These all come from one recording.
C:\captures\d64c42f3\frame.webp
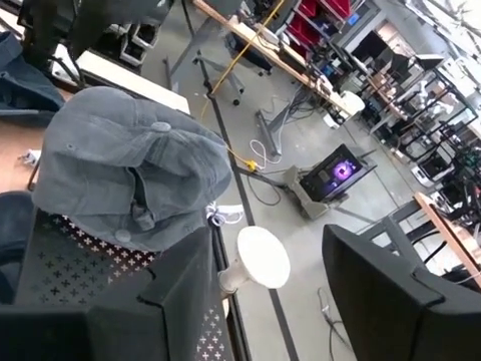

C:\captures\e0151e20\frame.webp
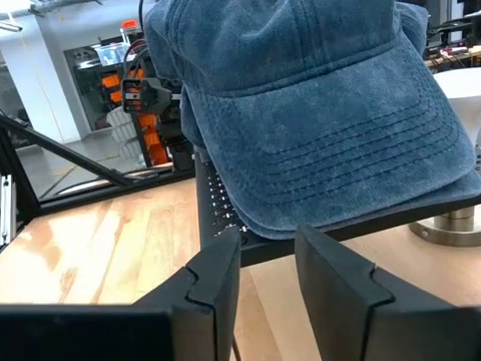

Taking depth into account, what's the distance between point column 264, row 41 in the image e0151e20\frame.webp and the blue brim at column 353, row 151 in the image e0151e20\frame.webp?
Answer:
About 0.3 feet.
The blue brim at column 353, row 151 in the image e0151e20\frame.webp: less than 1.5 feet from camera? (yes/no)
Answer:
Yes.
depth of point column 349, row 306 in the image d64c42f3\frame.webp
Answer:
Maybe 0.3 feet.
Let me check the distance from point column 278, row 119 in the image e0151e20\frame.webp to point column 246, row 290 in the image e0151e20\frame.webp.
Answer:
Somewhere around 0.7 feet.
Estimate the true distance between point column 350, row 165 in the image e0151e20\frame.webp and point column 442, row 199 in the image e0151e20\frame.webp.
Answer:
I get 0.2 feet.
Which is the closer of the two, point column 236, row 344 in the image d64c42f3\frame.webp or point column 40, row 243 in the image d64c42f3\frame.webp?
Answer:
Should be point column 40, row 243 in the image d64c42f3\frame.webp.
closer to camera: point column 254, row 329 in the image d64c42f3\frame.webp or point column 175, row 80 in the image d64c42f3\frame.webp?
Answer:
Going with point column 254, row 329 in the image d64c42f3\frame.webp.
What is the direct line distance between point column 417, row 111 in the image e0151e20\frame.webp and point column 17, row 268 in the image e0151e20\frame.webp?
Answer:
Best guess: 2.0 feet.
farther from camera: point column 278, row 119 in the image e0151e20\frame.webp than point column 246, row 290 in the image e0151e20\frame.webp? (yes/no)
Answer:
No.
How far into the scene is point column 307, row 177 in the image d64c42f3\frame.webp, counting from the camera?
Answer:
Its depth is about 9.8 feet.
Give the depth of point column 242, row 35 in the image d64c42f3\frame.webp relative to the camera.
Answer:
Close to 7.8 feet.
